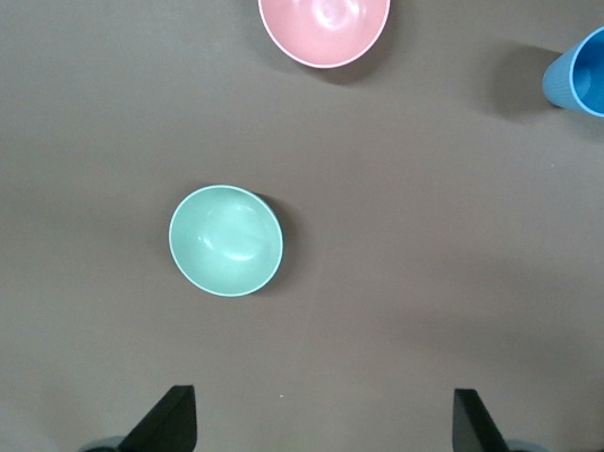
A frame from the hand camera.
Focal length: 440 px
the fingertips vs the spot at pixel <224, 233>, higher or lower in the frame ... lower
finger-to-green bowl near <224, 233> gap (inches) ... 17.1
